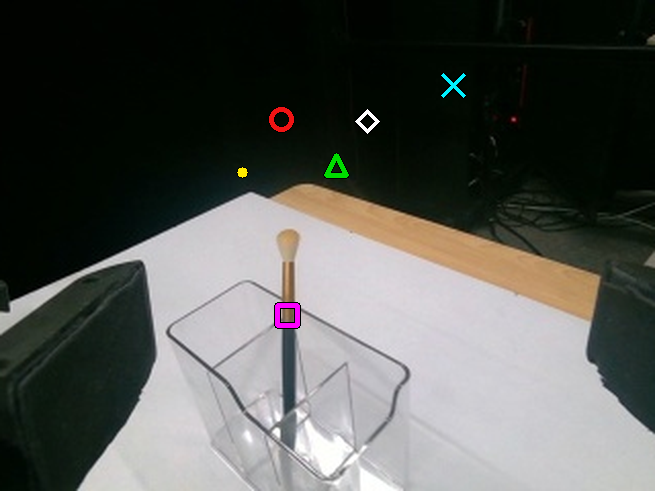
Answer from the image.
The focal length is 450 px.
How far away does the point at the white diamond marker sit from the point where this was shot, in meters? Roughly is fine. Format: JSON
{"estimate_m": 1.5}
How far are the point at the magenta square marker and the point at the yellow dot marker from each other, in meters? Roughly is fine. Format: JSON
{"estimate_m": 1.2}
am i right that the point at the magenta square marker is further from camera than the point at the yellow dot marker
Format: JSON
{"estimate": false}
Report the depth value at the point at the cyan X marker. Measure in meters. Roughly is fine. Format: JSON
{"estimate_m": 1.5}
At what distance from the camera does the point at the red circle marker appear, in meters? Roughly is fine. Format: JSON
{"estimate_m": 1.5}
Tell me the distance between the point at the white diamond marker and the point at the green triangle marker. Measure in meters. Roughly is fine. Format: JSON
{"estimate_m": 0.2}
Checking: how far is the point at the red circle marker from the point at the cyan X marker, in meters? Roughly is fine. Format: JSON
{"estimate_m": 0.6}
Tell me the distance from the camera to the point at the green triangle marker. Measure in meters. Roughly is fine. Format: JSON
{"estimate_m": 1.6}
